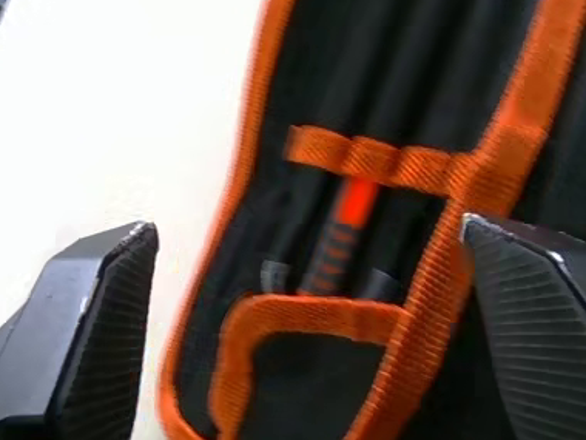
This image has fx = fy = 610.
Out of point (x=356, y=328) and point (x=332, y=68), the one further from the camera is point (x=332, y=68).
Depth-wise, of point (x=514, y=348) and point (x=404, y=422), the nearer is point (x=514, y=348).
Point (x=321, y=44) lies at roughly 17.0 centimetres from the camera.
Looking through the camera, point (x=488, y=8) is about 14.0 centimetres away.
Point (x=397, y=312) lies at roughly 13.1 centimetres from the camera.
